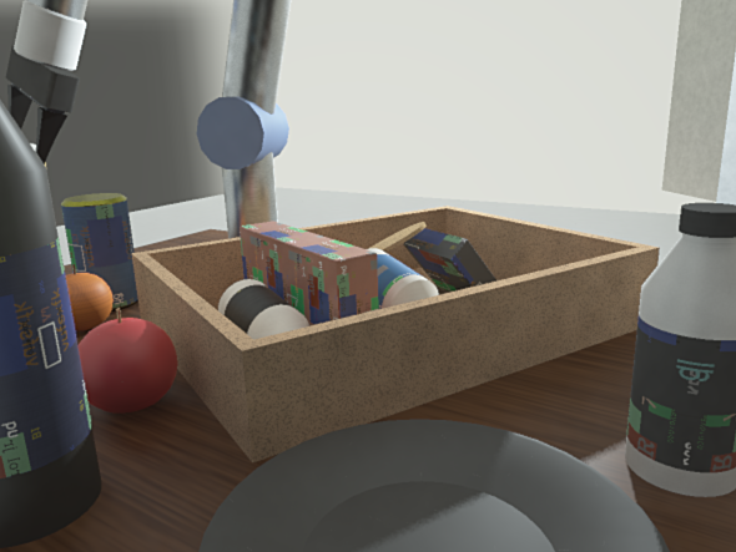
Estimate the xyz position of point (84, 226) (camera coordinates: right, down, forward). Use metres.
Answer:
(-0.295, -0.052, 0.630)

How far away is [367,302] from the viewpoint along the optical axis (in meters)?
0.48

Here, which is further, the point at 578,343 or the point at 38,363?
the point at 578,343

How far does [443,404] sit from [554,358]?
0.412 feet

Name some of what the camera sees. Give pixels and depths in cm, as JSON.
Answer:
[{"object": "box", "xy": [448, 261], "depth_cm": 61.1}, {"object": "can", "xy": [102, 242], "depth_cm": 63.9}, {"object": "bottle", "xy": [695, 358], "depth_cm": 31.5}]

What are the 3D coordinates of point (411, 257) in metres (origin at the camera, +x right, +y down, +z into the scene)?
(0.054, -0.024, 0.774)

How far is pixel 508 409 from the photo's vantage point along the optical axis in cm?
43.3

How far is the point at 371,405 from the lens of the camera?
41.8cm

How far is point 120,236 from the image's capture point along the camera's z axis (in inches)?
25.63

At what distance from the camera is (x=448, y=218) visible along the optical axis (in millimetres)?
787

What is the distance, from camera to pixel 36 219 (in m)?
0.29

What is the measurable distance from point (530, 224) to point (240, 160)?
0.35 m

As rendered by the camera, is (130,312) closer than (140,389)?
No

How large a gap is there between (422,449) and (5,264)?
0.24 meters

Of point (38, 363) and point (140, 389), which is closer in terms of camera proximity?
point (38, 363)

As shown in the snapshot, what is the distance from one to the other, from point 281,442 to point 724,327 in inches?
10.14

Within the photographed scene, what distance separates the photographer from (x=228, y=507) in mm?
309

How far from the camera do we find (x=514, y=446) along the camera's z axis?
1.176 feet
